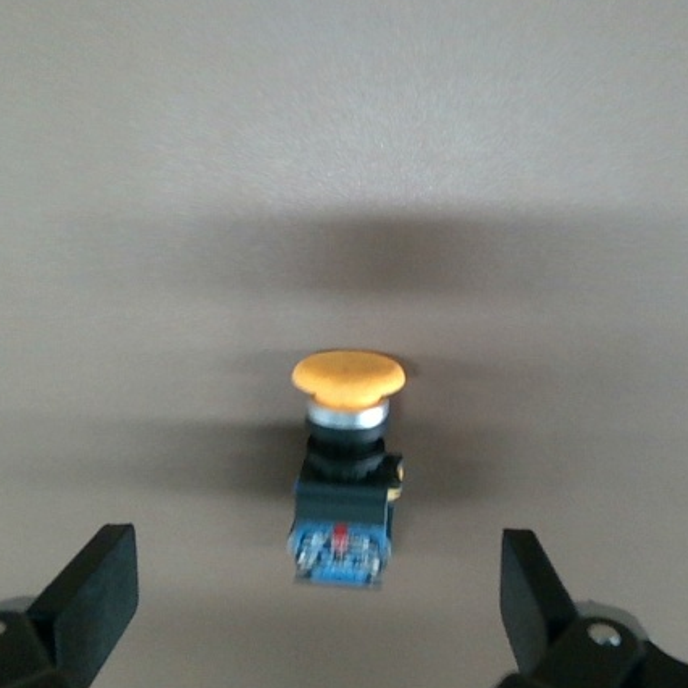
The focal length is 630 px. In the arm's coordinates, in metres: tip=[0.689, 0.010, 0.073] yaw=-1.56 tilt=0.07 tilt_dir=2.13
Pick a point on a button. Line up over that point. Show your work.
Button: at (346, 412)
Going straight down, the gripper lands at: (342, 467)
Gap right in the picture ≈ 0.002 m
Gap up in the picture ≈ 0.020 m
Picture right, in the arm's axes = (cos(yaw), sin(yaw)) = (cos(-1.56), sin(-1.56)) = (0.011, -1.000)
Picture up, in the arm's axes = (-sin(yaw), cos(yaw)) = (1.000, 0.011)
Move = gap right × picture right + gap up × picture up = 0.002 × (0.011, -1.000) + 0.020 × (1.000, 0.011) = (0.020, -0.002) m
New position = tip + move = (0.689, 0.010) + (0.020, -0.002) = (0.709, 0.008) m
Length of the move = √(0.020² + (-0.002)²) = 0.02010 m
Lined up before moving (within 0.02 m)? 0.02010 ≥ 0.02, so no
